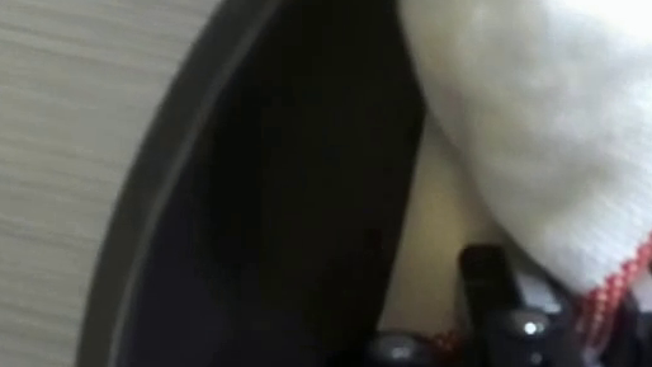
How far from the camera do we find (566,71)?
0.14 meters

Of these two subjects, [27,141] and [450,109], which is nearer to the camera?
[450,109]

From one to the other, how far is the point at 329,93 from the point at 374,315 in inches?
1.99

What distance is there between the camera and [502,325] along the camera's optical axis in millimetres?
127

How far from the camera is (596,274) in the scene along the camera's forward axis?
15.0cm

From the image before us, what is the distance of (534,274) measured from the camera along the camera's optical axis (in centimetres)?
14.8

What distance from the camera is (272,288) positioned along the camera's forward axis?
0.665 feet

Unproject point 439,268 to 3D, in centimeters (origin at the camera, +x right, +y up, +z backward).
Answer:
(2.2, -1.6, -17.6)

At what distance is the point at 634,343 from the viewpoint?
0.14 metres

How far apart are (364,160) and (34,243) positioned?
0.07 m

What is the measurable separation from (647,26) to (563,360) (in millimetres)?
54

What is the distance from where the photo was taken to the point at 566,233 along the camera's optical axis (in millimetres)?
151

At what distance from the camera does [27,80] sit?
0.19 meters

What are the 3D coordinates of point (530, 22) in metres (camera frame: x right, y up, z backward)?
(0.031, 0.025, -0.141)

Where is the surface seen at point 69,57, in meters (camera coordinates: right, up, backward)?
(-0.049, 0.024, -0.184)

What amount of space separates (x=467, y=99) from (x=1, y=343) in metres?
0.12

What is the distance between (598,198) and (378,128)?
0.06 metres

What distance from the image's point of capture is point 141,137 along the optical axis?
0.618 ft

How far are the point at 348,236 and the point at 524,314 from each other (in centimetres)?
7.5
